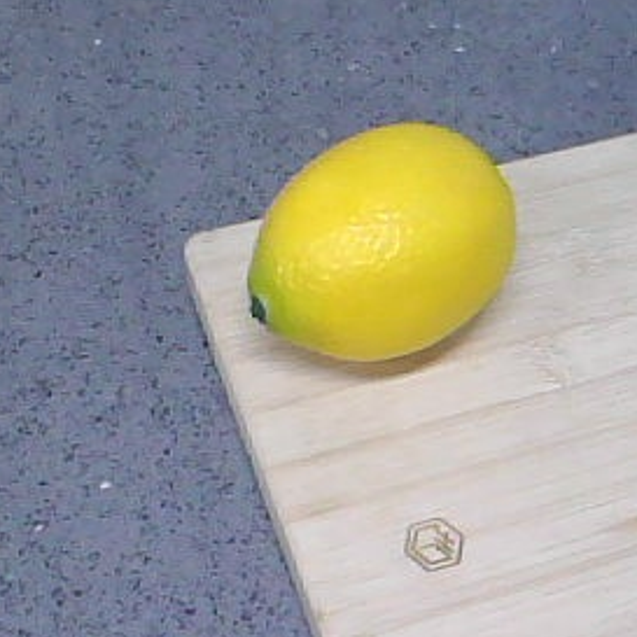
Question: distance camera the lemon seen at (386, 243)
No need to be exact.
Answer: 32cm

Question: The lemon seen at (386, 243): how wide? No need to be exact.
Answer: 7cm

